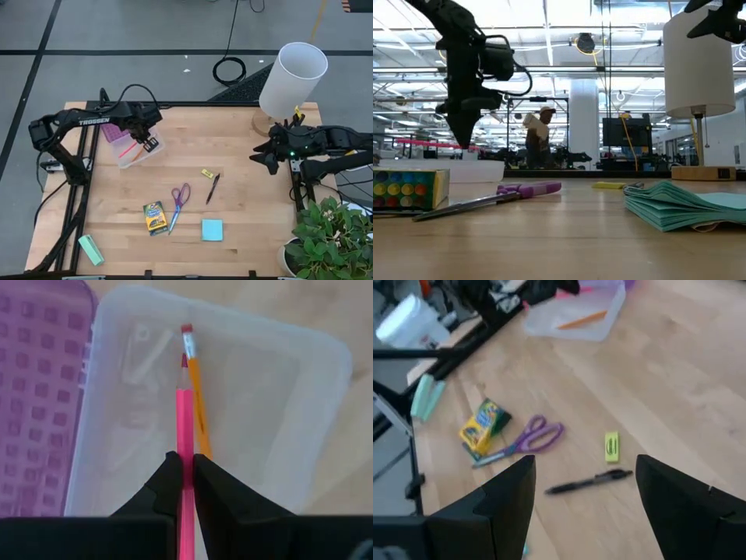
Prompt: Looking at this photo, what's the depth of the pink pen at pixel (184,420)? Write numbers in words.
Response: ten centimetres

Prompt: In terms of distance to the camera, which is greater: the spot at (229,516) or the spot at (65,457)?
Response: the spot at (65,457)

Prompt: please estimate depth for the spot at (157,444)
Write numbers in words.
Response: seventeen centimetres

Prompt: Tell me the distance between the camera and the orange pencil at pixel (199,403). Write numbers in words.
Response: seventeen centimetres

